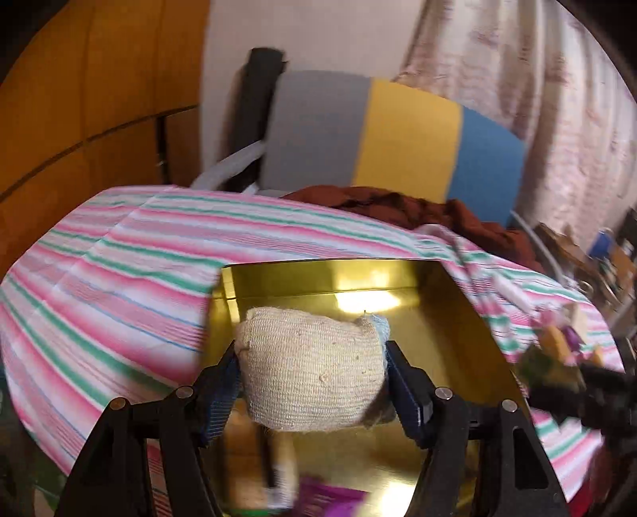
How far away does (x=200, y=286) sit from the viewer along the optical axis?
0.277 meters

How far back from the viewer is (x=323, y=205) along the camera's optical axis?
24.08 inches

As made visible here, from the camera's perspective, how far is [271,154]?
2.875 feet

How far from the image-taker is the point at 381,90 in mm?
696

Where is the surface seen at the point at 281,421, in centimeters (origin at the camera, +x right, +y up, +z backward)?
(-1.2, -5.5, -8.4)

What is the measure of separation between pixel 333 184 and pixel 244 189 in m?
0.397

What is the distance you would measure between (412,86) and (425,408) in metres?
1.213

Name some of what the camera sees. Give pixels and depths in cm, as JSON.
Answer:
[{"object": "beige knitted pouch", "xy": [312, 369], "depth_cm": 8.6}, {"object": "striped tablecloth", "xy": [119, 286], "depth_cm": 25.5}, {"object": "open gold tin", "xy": [470, 338], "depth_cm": 23.2}]

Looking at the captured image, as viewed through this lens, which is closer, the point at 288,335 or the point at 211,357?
the point at 288,335

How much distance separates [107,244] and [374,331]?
0.445 metres

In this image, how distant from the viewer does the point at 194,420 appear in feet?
0.207

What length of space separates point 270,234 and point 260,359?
0.307 metres

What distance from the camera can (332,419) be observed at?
87 millimetres

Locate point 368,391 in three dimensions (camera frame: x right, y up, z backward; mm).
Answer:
(22, -46, -90)

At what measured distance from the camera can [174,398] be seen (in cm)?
6.8

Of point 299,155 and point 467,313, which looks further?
point 299,155

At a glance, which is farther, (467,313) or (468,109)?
(468,109)

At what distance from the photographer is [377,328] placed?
110 mm
